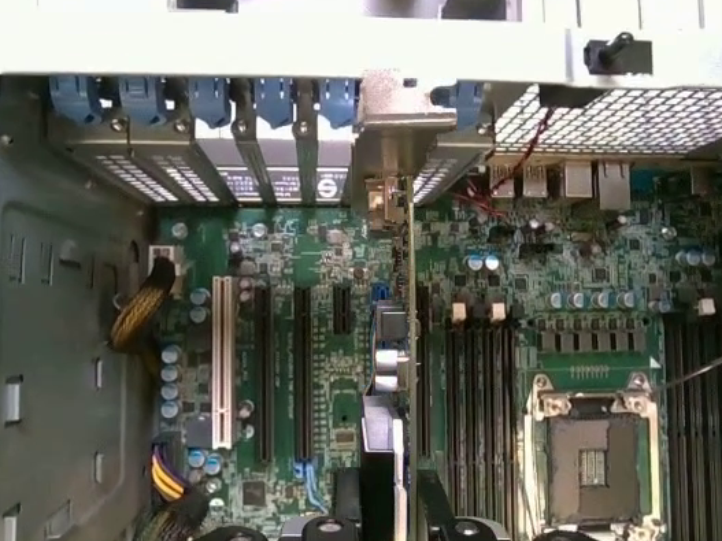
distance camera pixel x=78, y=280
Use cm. approx. 20.2 centimetres
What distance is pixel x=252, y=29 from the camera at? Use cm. approx. 13.8 centimetres
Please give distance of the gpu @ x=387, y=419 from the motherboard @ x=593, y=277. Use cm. approx. 21.3 centimetres
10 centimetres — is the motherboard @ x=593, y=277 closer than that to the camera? no
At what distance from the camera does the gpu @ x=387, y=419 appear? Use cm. approx. 12.9 centimetres
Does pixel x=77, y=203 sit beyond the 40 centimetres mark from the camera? no
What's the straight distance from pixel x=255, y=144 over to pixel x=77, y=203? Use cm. approx. 7.4 centimetres
